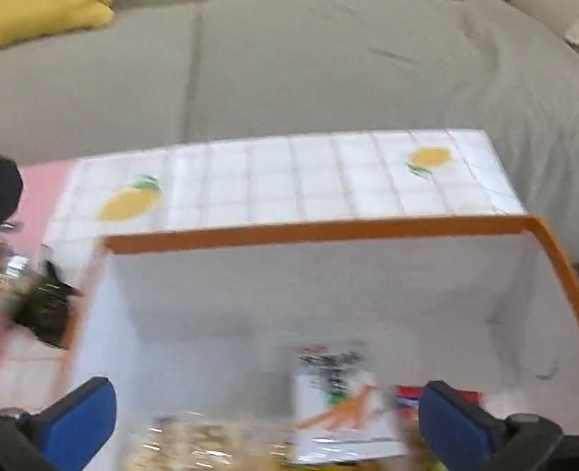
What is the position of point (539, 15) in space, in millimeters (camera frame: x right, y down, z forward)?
(559, -496, 1016)

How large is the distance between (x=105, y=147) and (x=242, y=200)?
0.757 feet

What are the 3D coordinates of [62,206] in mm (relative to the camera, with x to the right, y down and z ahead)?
(-248, -34, 543)

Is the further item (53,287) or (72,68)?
(72,68)

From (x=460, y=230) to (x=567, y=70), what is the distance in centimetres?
63.1

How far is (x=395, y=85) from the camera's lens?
70.0cm

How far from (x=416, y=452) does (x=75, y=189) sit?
17.99 inches

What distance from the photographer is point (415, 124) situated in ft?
2.132

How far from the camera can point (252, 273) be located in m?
0.348

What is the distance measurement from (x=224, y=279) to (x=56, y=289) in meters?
0.156

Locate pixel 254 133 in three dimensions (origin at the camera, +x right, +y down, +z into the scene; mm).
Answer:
(-42, -125, 641)

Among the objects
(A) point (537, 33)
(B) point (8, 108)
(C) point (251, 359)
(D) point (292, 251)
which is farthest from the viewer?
(A) point (537, 33)

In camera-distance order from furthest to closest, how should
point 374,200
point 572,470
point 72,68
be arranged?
point 72,68 > point 374,200 > point 572,470

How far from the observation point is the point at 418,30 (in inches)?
33.10

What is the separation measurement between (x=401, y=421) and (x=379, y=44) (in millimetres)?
651

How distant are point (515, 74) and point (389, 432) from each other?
625mm

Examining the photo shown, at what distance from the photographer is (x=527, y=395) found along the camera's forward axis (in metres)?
0.339

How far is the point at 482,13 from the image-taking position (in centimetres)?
91.2

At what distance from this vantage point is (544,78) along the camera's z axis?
73.3 centimetres

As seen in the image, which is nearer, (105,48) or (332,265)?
(332,265)

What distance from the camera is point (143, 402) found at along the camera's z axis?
0.356 m

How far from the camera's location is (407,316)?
386 millimetres

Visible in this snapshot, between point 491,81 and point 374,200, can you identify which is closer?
point 374,200
